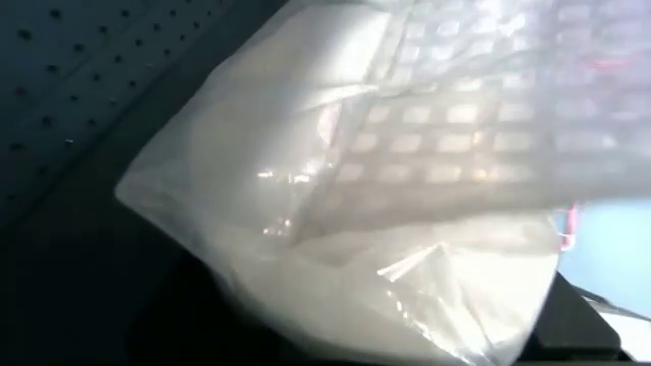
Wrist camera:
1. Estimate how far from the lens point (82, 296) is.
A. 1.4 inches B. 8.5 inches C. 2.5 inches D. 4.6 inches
B.
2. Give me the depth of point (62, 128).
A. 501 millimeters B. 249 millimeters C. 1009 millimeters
B.
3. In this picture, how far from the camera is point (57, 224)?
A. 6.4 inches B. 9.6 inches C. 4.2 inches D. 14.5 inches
B.
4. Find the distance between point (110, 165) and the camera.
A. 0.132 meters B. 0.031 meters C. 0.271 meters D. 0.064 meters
C.
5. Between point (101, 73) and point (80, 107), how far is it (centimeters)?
3.2 centimeters
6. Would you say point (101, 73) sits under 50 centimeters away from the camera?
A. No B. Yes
B.
